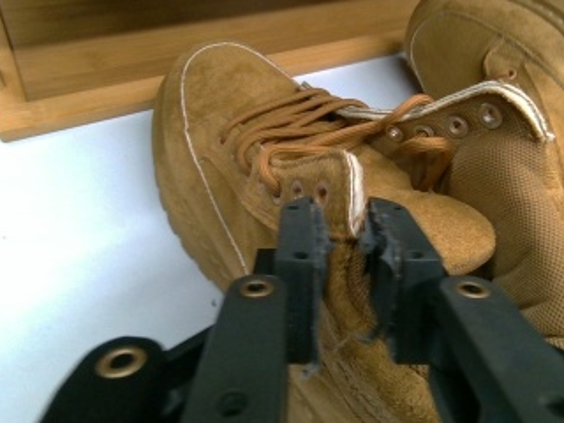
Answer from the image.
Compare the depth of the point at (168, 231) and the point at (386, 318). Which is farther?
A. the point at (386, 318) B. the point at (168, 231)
B
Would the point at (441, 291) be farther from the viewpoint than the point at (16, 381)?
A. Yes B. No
B
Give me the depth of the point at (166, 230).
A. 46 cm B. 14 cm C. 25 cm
C
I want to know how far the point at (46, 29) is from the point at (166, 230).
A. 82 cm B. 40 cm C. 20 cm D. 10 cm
C
